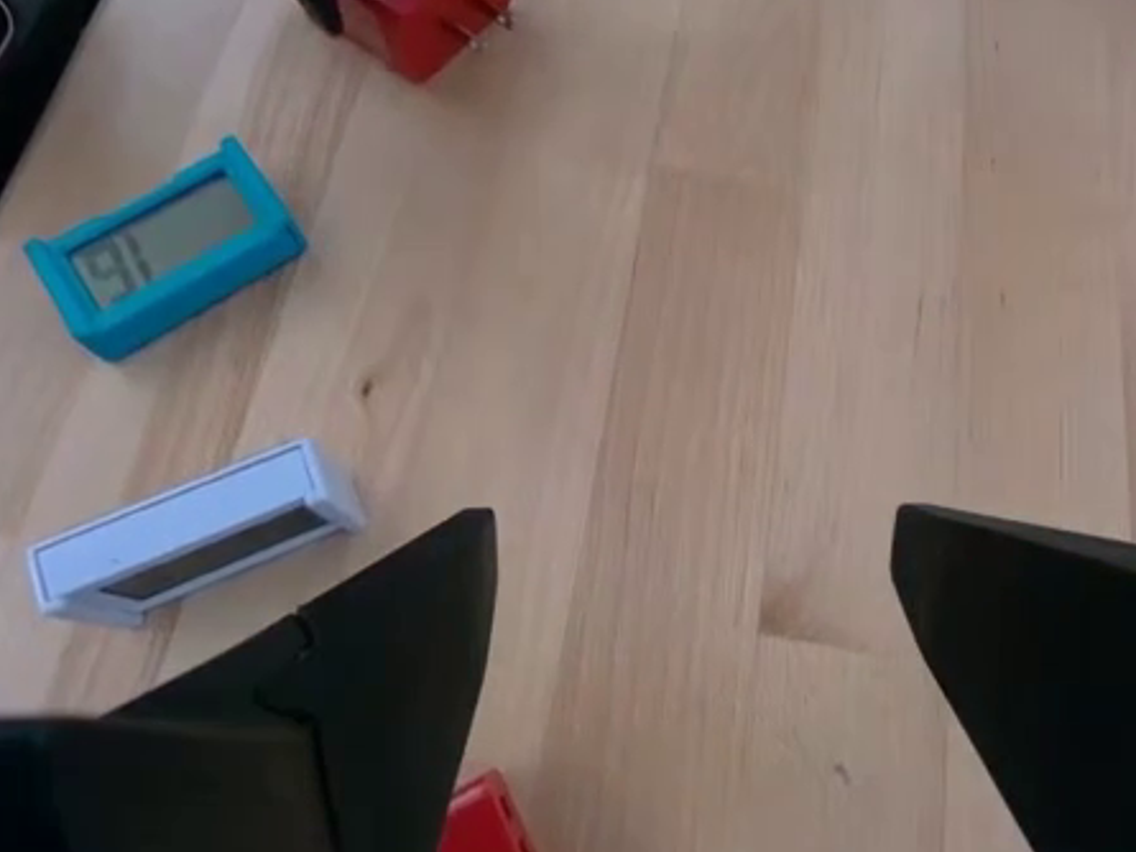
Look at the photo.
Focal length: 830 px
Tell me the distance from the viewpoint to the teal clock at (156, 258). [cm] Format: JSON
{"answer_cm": 22.3}
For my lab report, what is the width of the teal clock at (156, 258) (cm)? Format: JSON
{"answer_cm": 3.5}
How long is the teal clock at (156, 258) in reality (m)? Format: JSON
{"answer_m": 0.062}
